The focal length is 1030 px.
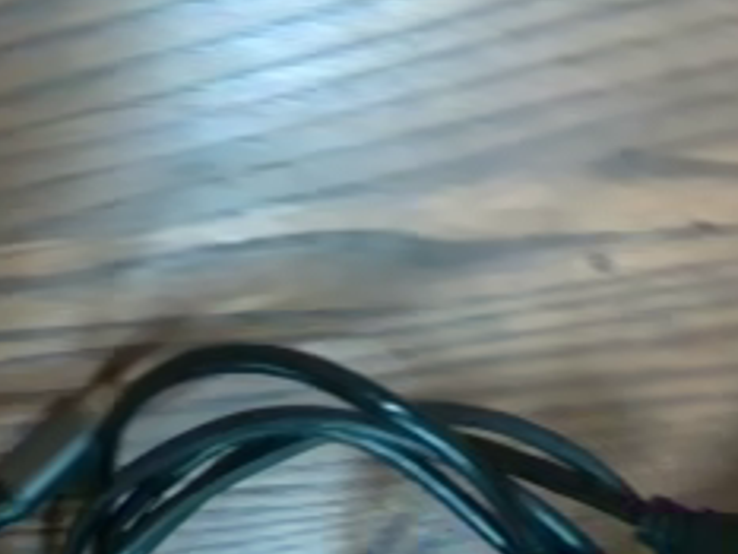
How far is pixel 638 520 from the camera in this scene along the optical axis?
21.4 cm

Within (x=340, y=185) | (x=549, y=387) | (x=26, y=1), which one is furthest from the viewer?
(x=549, y=387)

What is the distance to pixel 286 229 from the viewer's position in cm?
19.5

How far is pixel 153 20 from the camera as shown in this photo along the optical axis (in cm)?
18.1

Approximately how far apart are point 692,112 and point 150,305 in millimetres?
112

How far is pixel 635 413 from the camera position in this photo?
22.3 cm

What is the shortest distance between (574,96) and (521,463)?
0.073 m

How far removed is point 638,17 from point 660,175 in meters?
0.031

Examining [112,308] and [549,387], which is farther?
[549,387]

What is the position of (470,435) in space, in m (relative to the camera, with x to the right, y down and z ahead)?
(0.019, 0.032, 0.211)

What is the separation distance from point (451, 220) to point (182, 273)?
5.3 cm

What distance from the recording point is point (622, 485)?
0.728 feet

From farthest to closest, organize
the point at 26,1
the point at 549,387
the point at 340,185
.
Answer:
1. the point at 549,387
2. the point at 340,185
3. the point at 26,1

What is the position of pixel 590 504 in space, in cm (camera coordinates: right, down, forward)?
(4.4, 4.7, 22.0)

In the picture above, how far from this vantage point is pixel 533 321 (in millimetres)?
212

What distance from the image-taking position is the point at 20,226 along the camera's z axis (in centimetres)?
18.2

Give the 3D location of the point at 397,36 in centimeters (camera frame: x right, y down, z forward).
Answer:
(0.5, -4.5, 19.3)

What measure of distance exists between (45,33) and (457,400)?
4.21 inches

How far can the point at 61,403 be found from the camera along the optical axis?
0.625 feet

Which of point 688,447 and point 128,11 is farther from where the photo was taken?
point 688,447

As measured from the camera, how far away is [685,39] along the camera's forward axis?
208 millimetres

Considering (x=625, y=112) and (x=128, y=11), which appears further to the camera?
(x=625, y=112)
